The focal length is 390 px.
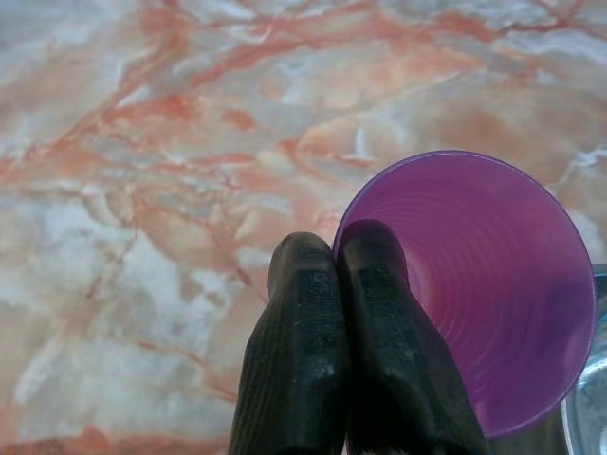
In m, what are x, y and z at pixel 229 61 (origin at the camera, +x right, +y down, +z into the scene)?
(-0.064, -0.145, 0.334)

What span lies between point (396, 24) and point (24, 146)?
1.125 ft

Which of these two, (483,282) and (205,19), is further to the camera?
(205,19)

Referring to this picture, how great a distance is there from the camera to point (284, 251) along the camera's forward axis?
0.093 metres

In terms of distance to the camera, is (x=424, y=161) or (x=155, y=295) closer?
(x=424, y=161)

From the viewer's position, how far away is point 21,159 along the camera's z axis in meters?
0.263

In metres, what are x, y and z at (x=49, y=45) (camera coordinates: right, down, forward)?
(-0.221, -0.158, 0.334)

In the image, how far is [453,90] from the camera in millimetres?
326

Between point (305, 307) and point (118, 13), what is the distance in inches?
16.28

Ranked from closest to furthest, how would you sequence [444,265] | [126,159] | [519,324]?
1. [519,324]
2. [444,265]
3. [126,159]

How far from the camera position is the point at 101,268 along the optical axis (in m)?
0.221

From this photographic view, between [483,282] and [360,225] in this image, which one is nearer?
[360,225]

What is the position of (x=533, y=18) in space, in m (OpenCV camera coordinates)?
(0.244, -0.220, 0.399)

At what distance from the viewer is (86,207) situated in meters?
0.244

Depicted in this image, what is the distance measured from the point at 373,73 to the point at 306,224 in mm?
170

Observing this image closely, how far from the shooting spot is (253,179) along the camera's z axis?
0.262 meters

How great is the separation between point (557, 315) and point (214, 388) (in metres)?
0.152

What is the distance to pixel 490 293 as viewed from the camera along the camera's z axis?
0.440ft

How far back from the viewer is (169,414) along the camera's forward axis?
0.597ft

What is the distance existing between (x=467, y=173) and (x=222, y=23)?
1.098ft

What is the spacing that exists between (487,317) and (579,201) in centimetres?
18.8

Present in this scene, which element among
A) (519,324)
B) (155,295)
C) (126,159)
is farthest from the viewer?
(126,159)

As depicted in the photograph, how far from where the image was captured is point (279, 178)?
26.4 cm
